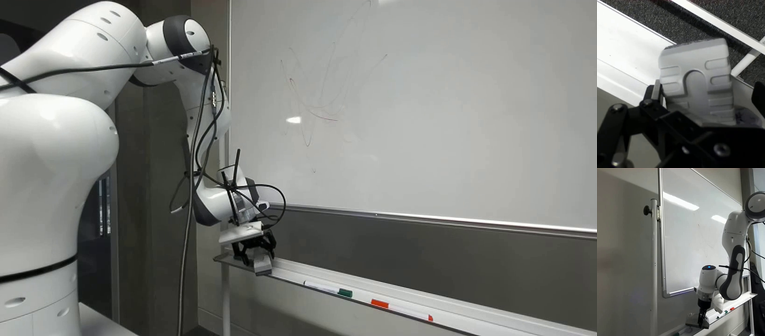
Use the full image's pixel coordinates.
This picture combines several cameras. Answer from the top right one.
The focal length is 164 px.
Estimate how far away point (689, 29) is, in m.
0.832
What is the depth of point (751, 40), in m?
0.587
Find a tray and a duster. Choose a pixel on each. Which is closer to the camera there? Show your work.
Tray: pixel (622, 48), depth ≈ 19.3 cm
Duster: pixel (696, 61), depth ≈ 14.2 cm
Compare the depths: 14.2 < 19.3
Answer: duster
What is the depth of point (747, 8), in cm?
71.2
